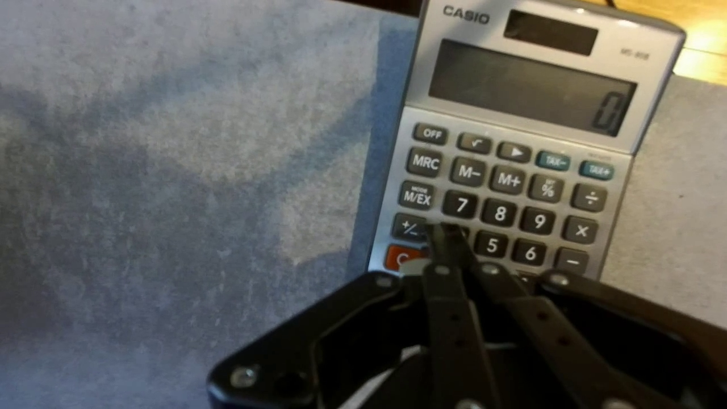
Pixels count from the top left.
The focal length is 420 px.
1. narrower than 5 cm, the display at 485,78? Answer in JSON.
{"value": true}
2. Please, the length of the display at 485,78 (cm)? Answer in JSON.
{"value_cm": 8.2}
